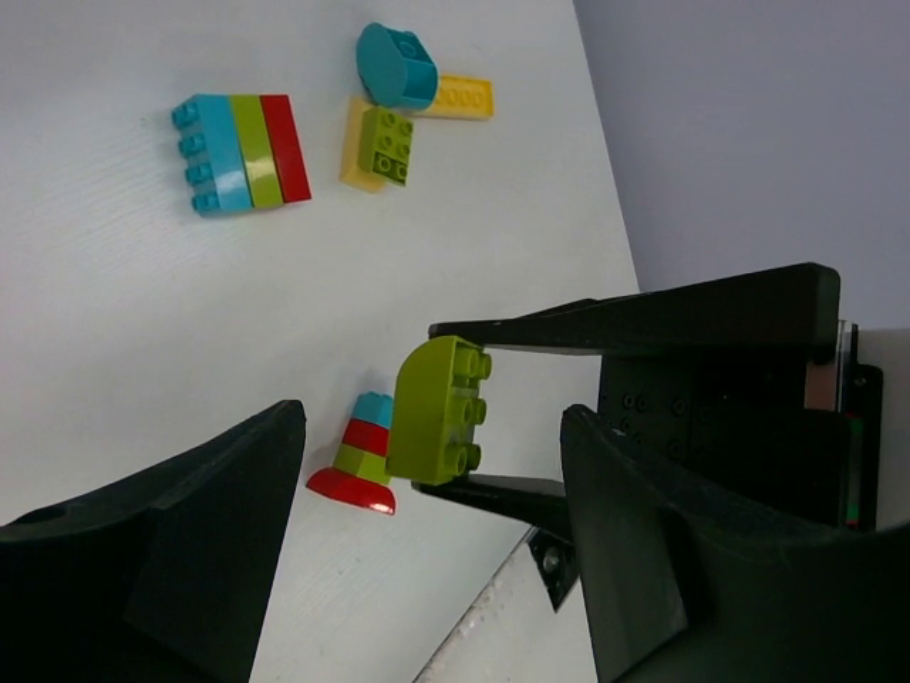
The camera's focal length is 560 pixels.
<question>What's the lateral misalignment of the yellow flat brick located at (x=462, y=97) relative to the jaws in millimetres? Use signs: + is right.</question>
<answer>15</answer>
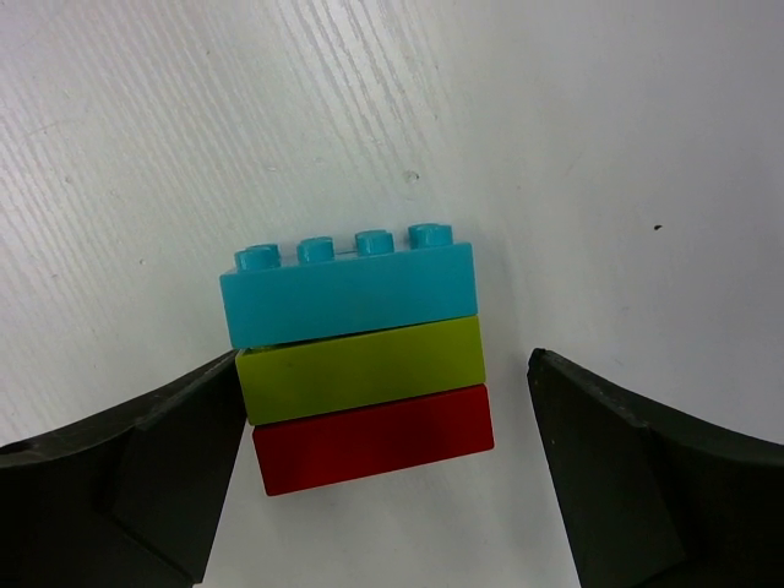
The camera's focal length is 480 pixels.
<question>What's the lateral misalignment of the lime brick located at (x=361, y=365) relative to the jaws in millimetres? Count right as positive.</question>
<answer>-7</answer>
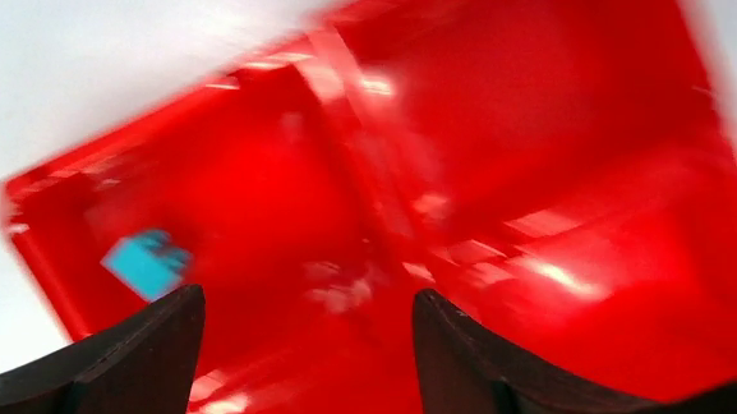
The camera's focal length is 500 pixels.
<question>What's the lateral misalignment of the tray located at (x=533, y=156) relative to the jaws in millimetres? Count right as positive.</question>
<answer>120</answer>
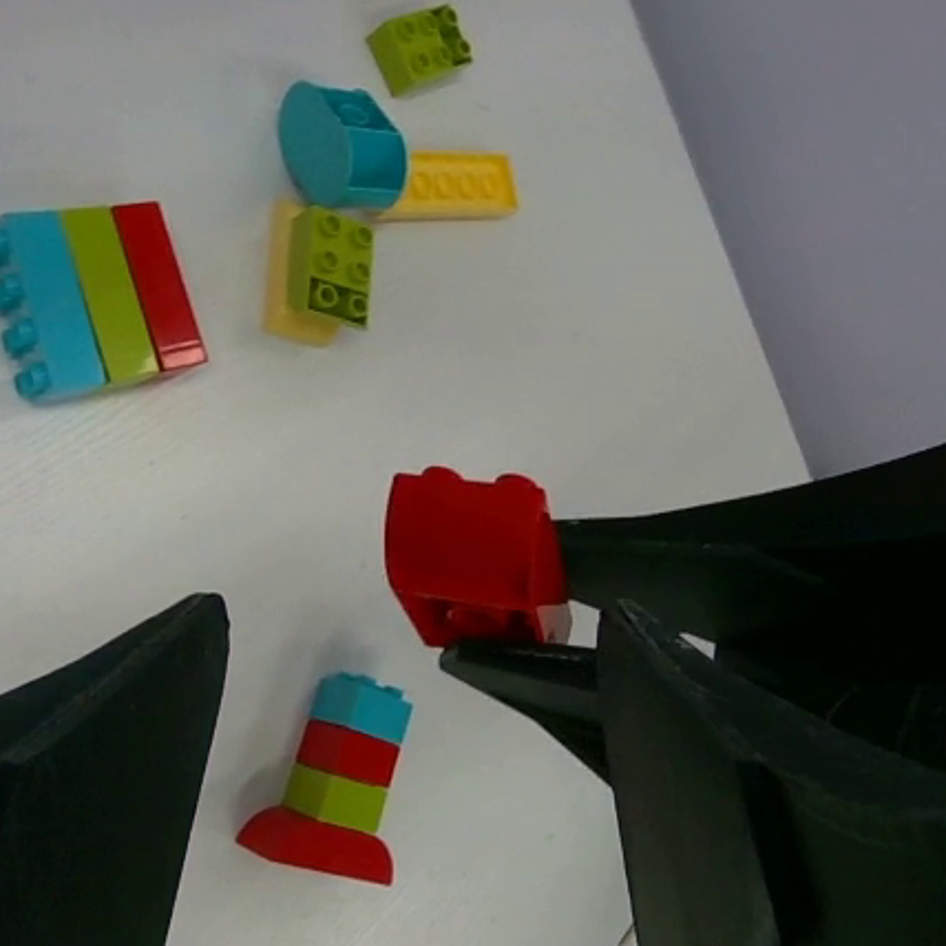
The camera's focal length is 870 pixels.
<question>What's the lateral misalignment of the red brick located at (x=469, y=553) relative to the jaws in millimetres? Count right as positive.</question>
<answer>12</answer>
